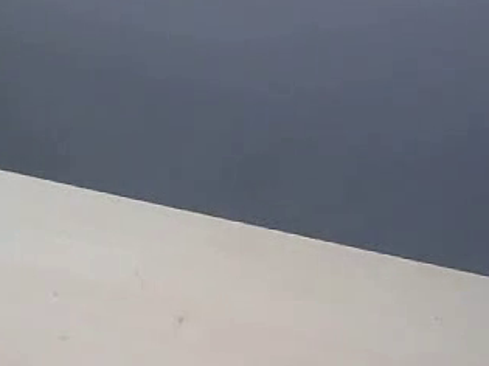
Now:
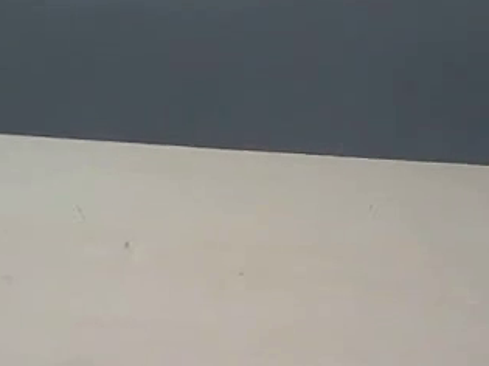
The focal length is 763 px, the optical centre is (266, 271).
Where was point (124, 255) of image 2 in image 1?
[177, 332]
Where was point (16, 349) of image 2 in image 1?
out of view
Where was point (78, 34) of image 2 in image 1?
[163, 100]
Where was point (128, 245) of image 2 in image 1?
[182, 322]
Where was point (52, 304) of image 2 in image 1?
out of view
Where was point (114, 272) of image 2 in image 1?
[164, 348]
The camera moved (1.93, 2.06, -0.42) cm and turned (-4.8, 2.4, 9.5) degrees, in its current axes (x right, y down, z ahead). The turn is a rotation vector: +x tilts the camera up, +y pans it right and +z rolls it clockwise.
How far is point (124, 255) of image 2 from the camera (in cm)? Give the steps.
Match in image 1: (177, 332)
Lens distortion: small
With the camera's turn undone = (177, 332) rotated by (4.8, -2.4, -9.5) degrees = (151, 285)
Disparity in y = 285 − 255 = 30 px
Pixels from centre = 285 − 271 = 14 px
Depth = (focal length × move down − pixels from centre × move ahead) ÷ disparity = (763 × 2.06 − 14 × (-0.42)) ÷ 30 = (1571.78 − (-5.88)) ÷ 30 = 1577.66 ÷ 30 = 52.6 cm
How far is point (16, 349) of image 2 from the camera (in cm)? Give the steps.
Match in image 1: out of view, so can't triangulate
Depth ≈ 43.4 cm
